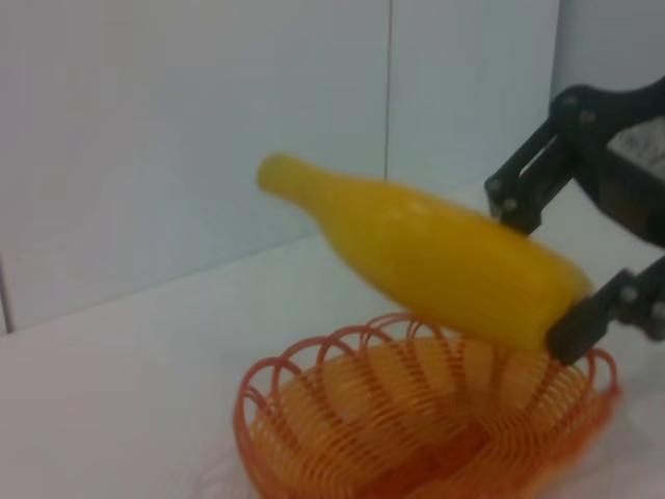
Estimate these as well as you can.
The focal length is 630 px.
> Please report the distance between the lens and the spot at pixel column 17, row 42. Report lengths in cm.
36.5 cm.
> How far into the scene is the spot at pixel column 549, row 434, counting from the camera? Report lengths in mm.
286 mm.
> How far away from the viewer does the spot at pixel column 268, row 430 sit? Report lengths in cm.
27.1 cm.
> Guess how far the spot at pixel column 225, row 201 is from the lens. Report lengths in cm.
51.0 cm.
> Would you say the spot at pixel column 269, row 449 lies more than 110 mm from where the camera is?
Yes.
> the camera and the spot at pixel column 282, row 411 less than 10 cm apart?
No.
